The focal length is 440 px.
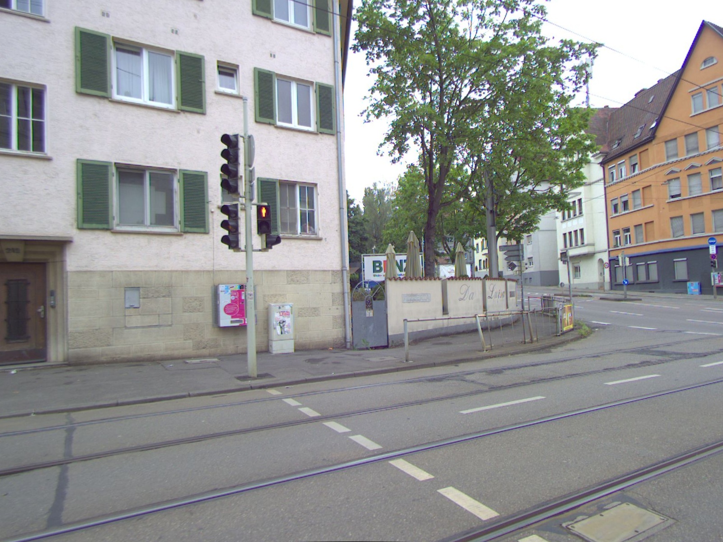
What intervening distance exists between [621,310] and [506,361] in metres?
16.0

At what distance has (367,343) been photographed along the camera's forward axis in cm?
1361

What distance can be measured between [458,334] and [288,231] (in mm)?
6316

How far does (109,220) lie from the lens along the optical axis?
10075 millimetres

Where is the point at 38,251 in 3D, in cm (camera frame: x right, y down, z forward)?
(-700, -40, 956)

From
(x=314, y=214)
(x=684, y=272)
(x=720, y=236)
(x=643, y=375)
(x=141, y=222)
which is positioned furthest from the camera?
(x=684, y=272)

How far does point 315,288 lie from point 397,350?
299 centimetres

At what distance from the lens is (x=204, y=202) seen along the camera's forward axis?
11.2 metres

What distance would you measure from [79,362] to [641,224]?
4739 cm

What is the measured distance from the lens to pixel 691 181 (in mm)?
38527

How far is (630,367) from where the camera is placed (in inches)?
329

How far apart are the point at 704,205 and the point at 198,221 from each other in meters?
42.3

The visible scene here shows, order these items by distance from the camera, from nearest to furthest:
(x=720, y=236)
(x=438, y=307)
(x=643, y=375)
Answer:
(x=643, y=375) → (x=438, y=307) → (x=720, y=236)

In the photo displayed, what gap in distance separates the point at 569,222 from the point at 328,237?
159 ft

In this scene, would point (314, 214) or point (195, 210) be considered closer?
point (195, 210)

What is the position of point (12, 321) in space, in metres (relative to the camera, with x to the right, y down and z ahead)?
(-8.54, 1.19, 10.78)

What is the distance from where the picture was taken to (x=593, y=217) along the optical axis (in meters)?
50.1

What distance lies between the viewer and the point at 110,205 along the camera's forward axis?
10145mm

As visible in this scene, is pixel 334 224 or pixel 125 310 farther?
pixel 334 224

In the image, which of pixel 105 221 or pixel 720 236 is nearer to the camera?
pixel 105 221

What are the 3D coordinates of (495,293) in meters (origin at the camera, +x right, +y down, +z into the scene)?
(5.52, 0.90, 18.46)

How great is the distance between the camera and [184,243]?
10.9m

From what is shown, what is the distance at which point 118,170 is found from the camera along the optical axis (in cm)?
1049
